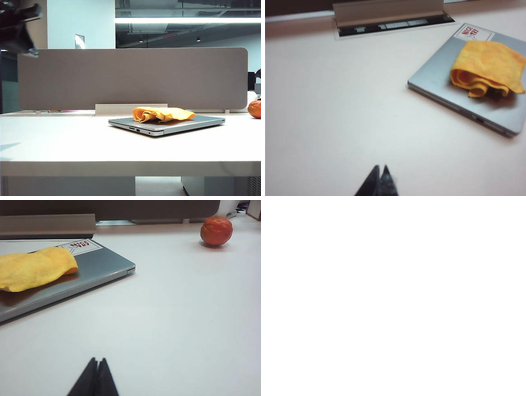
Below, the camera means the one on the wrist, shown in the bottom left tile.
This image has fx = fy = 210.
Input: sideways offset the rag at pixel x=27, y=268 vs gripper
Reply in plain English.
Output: Measured sideways from the fingers, the position of the rag at pixel x=27, y=268 is 15.9 cm to the left.
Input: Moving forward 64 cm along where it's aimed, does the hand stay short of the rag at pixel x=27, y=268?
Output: No.
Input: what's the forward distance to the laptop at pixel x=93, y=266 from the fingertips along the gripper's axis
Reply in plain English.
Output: Along the gripper's pointing direction, the laptop at pixel x=93, y=266 lies ahead of the fingertips by 33.6 cm.
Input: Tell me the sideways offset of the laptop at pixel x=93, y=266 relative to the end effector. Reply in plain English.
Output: The side-to-side move that centers the gripper on the laptop at pixel x=93, y=266 is 5.1 cm to the left.
